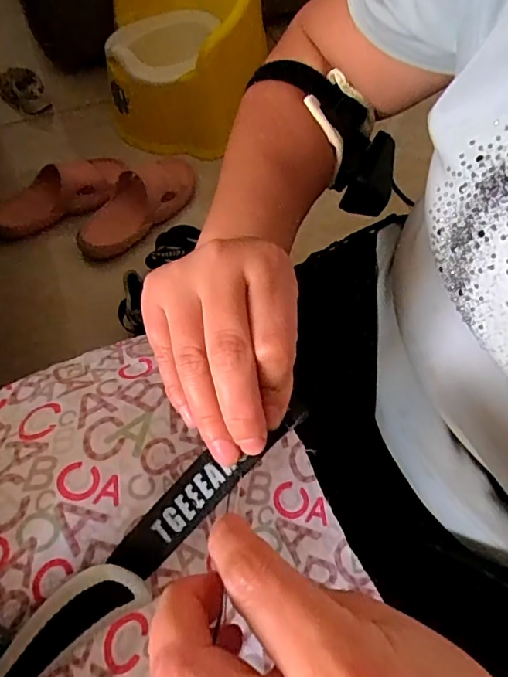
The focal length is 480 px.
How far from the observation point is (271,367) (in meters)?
0.20

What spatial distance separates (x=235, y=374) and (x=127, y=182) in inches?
28.51

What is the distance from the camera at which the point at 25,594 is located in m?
0.22

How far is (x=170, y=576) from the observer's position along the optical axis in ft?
0.76

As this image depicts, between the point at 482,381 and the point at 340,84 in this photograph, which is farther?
the point at 340,84

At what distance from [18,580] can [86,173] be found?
749 millimetres

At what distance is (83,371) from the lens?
11.31 inches

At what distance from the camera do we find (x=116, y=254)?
81.3 centimetres

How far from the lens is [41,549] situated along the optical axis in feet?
0.74

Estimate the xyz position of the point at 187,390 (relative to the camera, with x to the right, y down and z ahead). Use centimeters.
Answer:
(-2.8, 2.1, 20.6)

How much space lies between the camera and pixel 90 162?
0.83 meters

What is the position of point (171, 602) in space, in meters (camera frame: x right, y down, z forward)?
(-0.025, 0.078, 0.155)

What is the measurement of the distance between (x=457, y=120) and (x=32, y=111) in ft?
3.35

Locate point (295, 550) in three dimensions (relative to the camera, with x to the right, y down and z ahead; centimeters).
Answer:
(2.1, 10.5, 25.8)

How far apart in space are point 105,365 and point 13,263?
24.31 inches

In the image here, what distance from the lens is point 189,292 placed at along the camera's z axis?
0.20 metres

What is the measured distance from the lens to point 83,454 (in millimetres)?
242

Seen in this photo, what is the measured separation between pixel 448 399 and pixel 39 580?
0.21 m

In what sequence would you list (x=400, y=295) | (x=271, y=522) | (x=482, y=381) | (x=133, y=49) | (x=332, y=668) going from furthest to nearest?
(x=133, y=49)
(x=400, y=295)
(x=271, y=522)
(x=482, y=381)
(x=332, y=668)

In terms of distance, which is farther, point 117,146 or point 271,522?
point 117,146

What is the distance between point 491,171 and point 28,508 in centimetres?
25.2

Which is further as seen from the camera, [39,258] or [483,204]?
[39,258]

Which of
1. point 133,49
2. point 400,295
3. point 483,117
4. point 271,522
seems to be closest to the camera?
point 483,117
